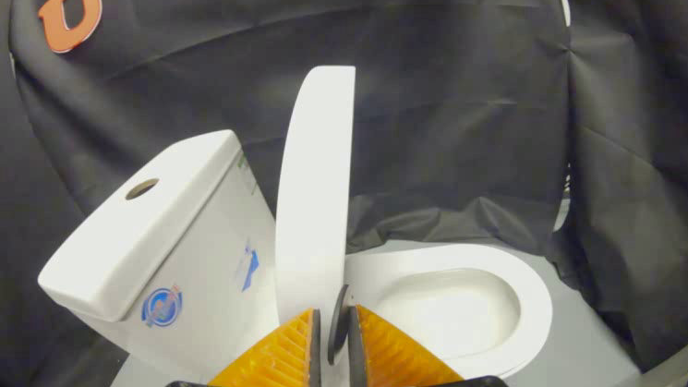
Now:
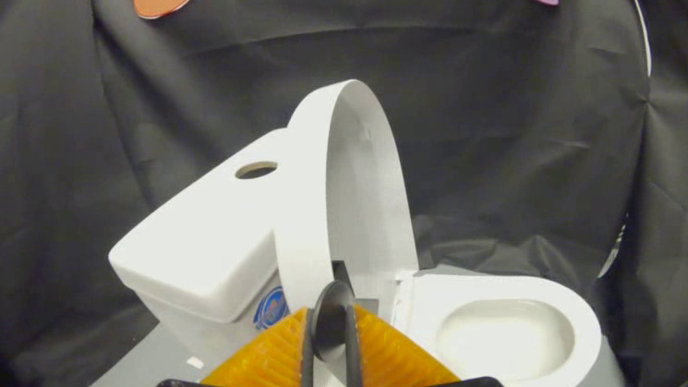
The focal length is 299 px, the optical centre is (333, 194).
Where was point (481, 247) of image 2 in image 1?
[425, 217]
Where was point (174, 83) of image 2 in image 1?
[96, 111]
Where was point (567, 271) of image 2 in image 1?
[519, 229]
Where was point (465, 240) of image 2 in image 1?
[409, 212]
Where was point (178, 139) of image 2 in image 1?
[110, 164]
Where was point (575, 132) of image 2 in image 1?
[498, 91]
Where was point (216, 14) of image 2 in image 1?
[121, 37]
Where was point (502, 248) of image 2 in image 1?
[447, 215]
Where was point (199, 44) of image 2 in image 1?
[111, 69]
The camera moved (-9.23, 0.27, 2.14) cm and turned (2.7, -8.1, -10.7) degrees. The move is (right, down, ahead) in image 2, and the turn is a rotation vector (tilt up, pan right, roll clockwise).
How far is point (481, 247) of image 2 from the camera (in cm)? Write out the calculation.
Match in image 1: (425, 217)
Lens distortion: too large to triangulate
Depth ≈ 105.4 cm
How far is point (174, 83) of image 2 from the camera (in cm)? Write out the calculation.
Match in image 1: (96, 111)
Lens distortion: too large to triangulate
Depth ≈ 81.4 cm
